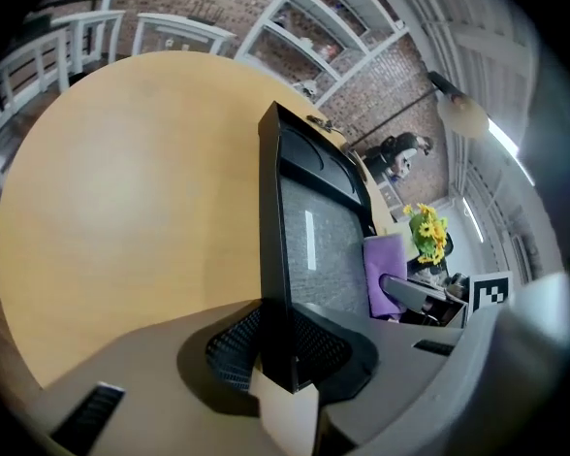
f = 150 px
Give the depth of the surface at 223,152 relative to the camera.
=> 146 mm
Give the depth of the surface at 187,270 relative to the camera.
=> 89 mm
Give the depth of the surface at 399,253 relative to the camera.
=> 195 mm
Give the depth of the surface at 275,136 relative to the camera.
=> 144 mm
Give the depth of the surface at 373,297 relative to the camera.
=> 194 mm
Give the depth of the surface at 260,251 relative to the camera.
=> 128 mm
